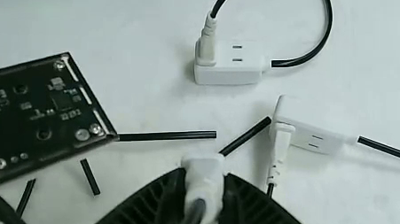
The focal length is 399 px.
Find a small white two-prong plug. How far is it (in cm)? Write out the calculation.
Pixel: (201, 174)
Edge pixels: (186, 190), (223, 190)
Span in pixels = 223 - 186 = 37 px
Real span ≈ 1.2 cm
Depth = focal length × real span / span in pixels = 399 × 1.2 / 37 = 12.9 cm
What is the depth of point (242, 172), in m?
0.270
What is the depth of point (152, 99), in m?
0.301
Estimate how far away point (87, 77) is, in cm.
31.2
